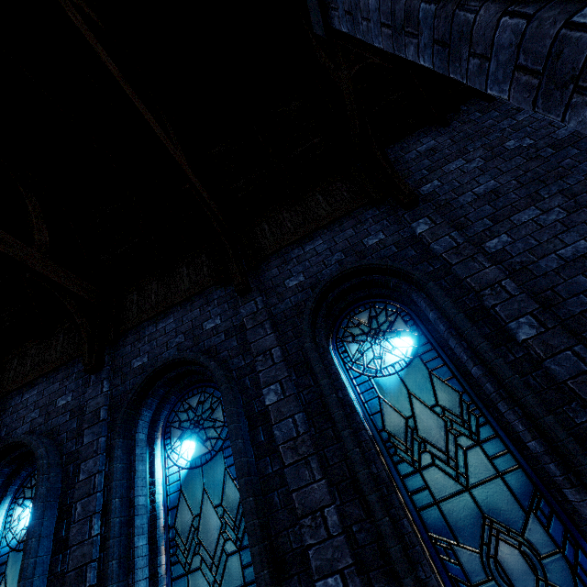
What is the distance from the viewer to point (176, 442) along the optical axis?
445 cm

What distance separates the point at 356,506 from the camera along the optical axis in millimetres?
2982

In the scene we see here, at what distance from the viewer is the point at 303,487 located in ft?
10.4

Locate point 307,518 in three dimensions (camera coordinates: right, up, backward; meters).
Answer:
(0.15, -2.31, -3.01)

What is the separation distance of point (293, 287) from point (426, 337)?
2.09 m

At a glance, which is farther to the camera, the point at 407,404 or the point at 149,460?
the point at 149,460

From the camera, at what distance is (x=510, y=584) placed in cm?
263

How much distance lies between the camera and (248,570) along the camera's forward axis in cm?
333

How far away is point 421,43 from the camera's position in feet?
7.77

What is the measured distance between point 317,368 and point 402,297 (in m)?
1.72

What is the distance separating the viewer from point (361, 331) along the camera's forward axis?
437cm

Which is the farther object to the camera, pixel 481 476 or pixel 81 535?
pixel 81 535

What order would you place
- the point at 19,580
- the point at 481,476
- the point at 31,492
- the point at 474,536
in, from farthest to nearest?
the point at 31,492
the point at 19,580
the point at 481,476
the point at 474,536

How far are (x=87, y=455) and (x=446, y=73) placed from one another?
20.4 ft

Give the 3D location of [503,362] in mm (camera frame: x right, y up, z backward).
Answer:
(2116, -699, -2963)

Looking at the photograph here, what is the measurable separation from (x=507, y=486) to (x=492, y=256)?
2648 mm

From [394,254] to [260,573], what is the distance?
13.3 feet

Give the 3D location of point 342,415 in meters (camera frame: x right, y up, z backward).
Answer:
(0.54, -1.35, -3.24)

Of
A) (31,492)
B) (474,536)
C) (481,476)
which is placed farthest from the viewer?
(31,492)

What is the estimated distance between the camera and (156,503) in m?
3.97

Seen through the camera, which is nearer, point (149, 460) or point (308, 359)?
point (308, 359)

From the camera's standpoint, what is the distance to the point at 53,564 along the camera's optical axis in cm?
372

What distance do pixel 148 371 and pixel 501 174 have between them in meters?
6.20
